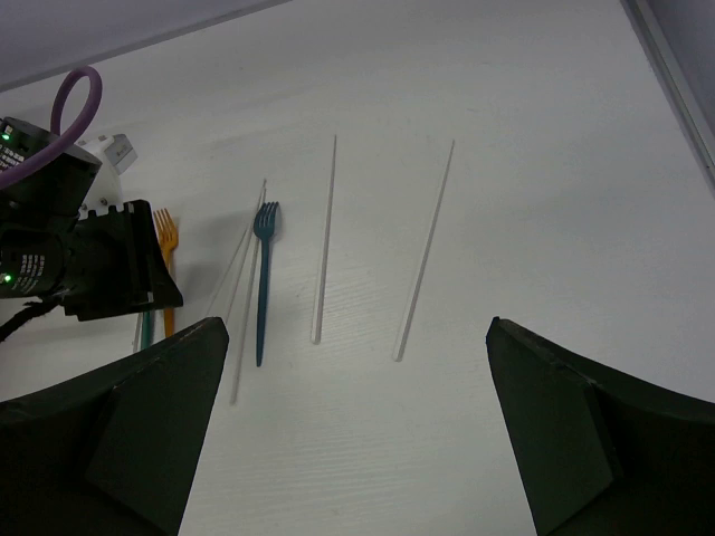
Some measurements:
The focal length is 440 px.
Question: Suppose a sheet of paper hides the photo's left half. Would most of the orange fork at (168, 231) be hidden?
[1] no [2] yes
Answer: [2]

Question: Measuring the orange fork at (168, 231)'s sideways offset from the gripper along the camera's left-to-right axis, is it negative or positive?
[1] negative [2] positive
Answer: [1]

